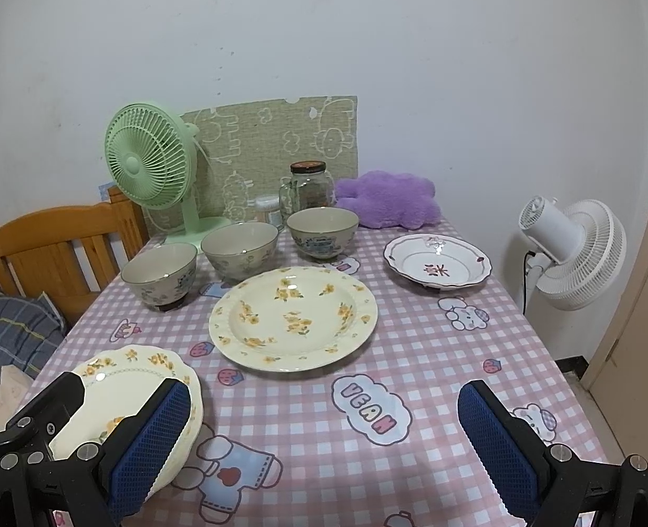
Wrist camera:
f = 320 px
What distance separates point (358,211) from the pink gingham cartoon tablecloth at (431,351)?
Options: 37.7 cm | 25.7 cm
37.7 cm
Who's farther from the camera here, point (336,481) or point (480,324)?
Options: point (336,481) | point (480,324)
point (480,324)
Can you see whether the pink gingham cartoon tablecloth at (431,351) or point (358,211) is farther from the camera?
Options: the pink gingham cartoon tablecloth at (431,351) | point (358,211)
point (358,211)
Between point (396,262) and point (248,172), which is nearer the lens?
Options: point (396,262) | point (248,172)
point (396,262)
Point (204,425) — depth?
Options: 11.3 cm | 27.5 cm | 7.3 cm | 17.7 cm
27.5 cm
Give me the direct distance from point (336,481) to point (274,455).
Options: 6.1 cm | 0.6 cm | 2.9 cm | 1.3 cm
6.1 cm
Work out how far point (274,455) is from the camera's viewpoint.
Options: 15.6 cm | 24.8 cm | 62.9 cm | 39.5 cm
24.8 cm
